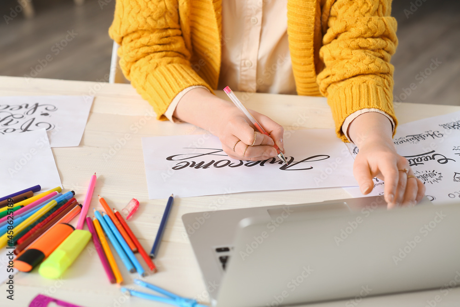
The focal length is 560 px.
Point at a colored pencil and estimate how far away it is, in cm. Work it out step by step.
Pixel: (52, 225)
Endpoints: (13, 251), (81, 206)
Apparent span = √((81 − 13)² + (251 − 206)²) = 82 px
Physical span ≈ 9.7 cm
Depth = focal length × physical span / apparent span = 560 × 9.7 / 82 = 66.2 cm
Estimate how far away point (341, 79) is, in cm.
92.2
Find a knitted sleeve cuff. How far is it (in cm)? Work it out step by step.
Pixel: (358, 101)
Endpoints: (329, 105), (392, 96)
Apparent span = √((392 − 329)² + (105 − 96)²) = 64 px
Physical span ≈ 9.9 cm
Depth = focal length × physical span / apparent span = 560 × 9.9 / 64 = 86.6 cm
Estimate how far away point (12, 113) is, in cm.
88.2
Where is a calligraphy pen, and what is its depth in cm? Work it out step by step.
Pixel: (252, 119)
Endpoints: (225, 87), (287, 164)
Apparent span = √((287 − 225)² + (164 − 87)²) = 99 px
Physical span ≈ 14.3 cm
Depth = focal length × physical span / apparent span = 560 × 14.3 / 99 = 80.9 cm
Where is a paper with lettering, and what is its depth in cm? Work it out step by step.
Pixel: (238, 175)
Endpoints: (146, 168), (352, 162)
Apparent span = √((352 − 146)² + (168 − 162)²) = 206 px
Physical span ≈ 29.1 cm
Depth = focal length × physical span / apparent span = 560 × 29.1 / 206 = 79.1 cm
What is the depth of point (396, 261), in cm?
57.3
